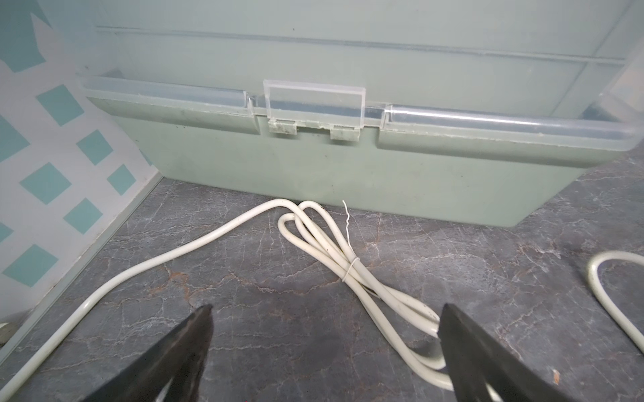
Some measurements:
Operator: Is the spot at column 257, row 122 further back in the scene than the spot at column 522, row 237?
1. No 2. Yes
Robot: 1
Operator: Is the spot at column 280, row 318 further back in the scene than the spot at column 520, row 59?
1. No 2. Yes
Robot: 2
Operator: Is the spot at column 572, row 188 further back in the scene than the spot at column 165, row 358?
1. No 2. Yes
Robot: 2
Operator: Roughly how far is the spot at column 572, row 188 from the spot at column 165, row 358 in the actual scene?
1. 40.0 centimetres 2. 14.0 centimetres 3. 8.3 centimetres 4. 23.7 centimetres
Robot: 1
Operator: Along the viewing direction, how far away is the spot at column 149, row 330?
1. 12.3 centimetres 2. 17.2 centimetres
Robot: 2
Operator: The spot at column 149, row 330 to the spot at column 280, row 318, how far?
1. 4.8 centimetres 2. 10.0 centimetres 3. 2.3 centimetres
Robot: 2
